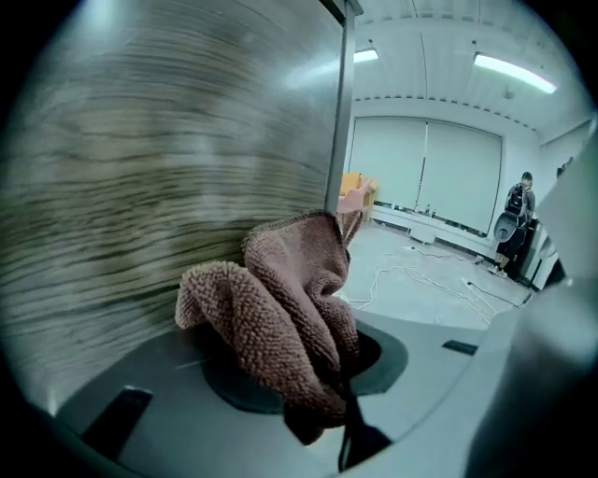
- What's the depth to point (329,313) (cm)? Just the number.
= 7.8
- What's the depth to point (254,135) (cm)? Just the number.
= 6.9
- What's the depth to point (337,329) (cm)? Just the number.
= 7.3
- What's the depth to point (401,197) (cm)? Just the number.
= 256.5
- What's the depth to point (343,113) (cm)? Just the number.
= 8.9
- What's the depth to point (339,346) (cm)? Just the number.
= 6.8
